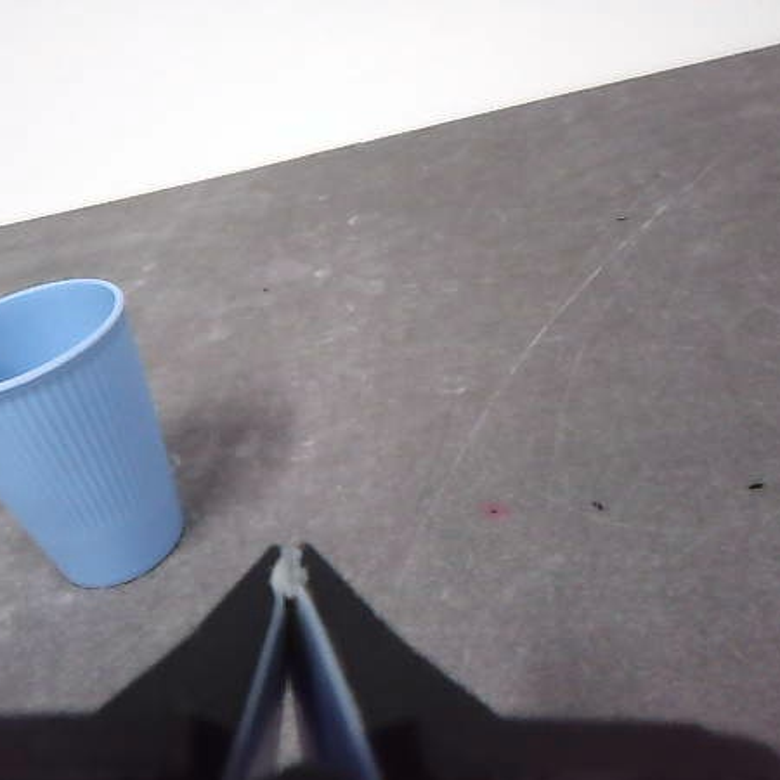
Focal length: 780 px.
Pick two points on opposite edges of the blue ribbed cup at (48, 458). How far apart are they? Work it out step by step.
Physical span ≈ 11.9 cm
Opposite edges: (3, 299), (84, 584)
Span in the image = √((84 - 3)² + (584 - 299)²) = 296 px
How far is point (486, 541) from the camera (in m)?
0.284
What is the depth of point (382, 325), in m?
0.435
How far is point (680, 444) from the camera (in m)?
0.297
